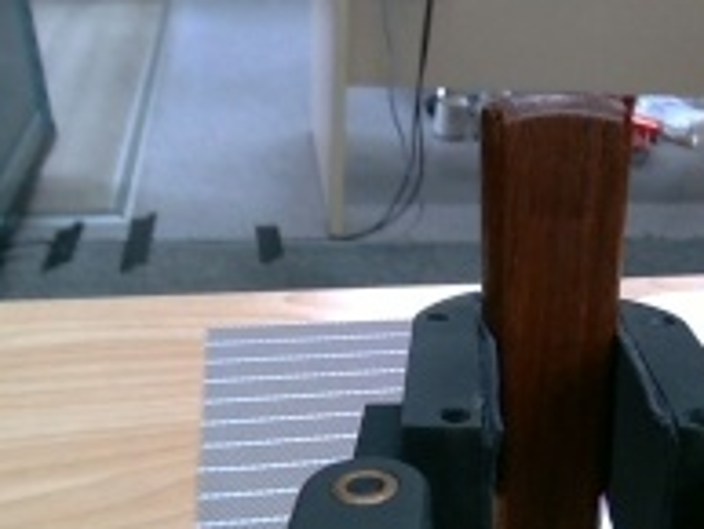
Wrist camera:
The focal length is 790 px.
how far away is the spot at pixel 114,465 from the camera in this shot
(Unit: m) Number only. 0.3
Can you tell me whether the spot at pixel 683,56 or the spot at pixel 144,308 is closer to the camera? spot at pixel 144,308
Q: distance between the spot at pixel 315,136 and the spot at pixel 100,16? (Unit: m) Number only. 1.3
Of the two, the spot at pixel 100,16 and the spot at pixel 315,136, which one is farther back? spot at pixel 100,16
I'd like the distance from the camera to the spot at pixel 523,52. (Unit: m) Number only. 1.6
how far the spot at pixel 683,56 from the spot at pixel 114,465
(Unit: m) Number only. 1.6
In this photo, does the spot at pixel 691,395 lie less than 0.2 meters from the point the shot was taken from? Yes or no? yes
